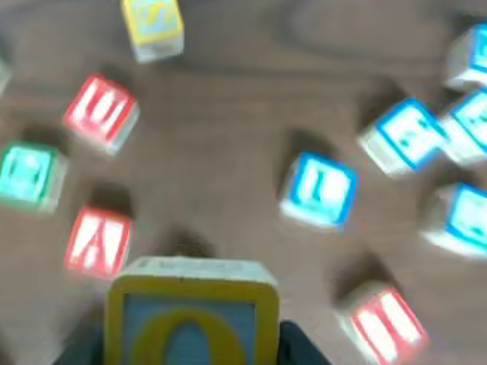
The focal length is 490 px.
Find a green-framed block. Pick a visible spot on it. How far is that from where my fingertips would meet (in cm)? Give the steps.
Where the fingertips would meet: pixel (175, 352), depth ~ 9.5 cm
Green-framed block: pixel (33, 164), depth ~ 26.5 cm
Forward = object depth - fingertip depth = 26.5 - 9.5 = 17.0 cm
Right of the fingertips ~ -7.9 cm
Down from the fingertips ~ -4.3 cm
Distance = sqrt(forward**2 + right**2 + down**2) = sqrt(17.0**2 + (-7.9)**2 + (-4.3)**2) = 19.2 cm
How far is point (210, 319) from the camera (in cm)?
8.1
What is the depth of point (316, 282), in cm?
28.8
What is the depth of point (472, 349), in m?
0.284
